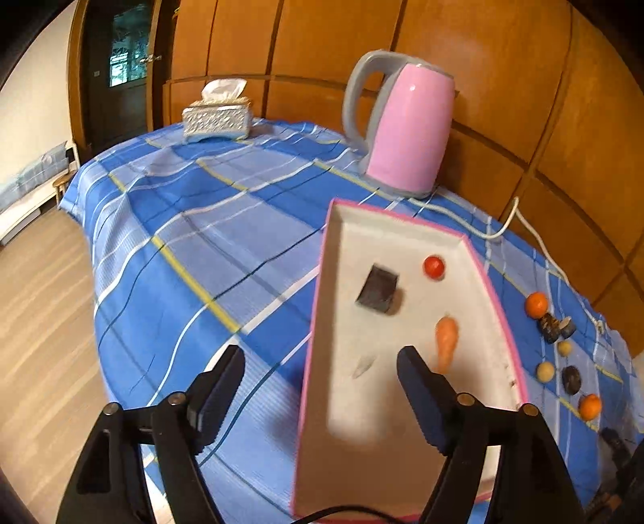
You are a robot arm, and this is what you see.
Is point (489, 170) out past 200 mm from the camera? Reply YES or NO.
YES
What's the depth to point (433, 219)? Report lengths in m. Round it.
0.36 m
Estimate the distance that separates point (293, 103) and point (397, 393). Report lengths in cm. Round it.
76 cm
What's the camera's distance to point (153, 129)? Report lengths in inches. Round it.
50 in
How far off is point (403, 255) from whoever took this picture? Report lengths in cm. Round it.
27 cm
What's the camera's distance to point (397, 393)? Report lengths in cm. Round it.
16 cm
